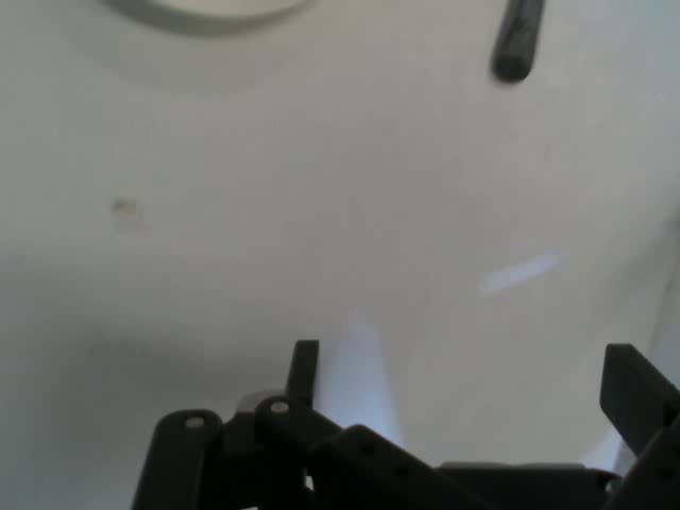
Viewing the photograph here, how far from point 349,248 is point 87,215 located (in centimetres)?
14.3

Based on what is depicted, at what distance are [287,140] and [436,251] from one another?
0.104 meters

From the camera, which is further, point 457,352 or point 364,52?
point 457,352

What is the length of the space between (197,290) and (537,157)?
20.5 cm

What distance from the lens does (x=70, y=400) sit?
1.206ft

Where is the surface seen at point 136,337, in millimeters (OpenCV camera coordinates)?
(-115, 47, 364)

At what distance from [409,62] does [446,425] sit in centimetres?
21.2

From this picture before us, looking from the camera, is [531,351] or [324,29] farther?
[531,351]

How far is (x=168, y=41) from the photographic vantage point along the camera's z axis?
0.336 m

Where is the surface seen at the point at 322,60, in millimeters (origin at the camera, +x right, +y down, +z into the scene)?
(-10, -104, 344)

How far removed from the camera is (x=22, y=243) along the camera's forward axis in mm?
350

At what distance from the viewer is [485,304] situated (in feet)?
1.231

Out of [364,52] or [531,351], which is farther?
[531,351]

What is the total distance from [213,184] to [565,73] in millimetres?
202

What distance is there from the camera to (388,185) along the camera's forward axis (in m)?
0.358

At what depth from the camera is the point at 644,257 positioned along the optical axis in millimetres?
377

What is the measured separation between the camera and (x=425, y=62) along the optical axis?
34.8 cm

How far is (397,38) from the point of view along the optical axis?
0.345 meters

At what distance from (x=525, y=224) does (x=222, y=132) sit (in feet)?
0.581

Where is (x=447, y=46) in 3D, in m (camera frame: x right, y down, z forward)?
(0.057, -0.112, 0.347)

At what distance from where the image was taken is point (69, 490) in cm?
37.8
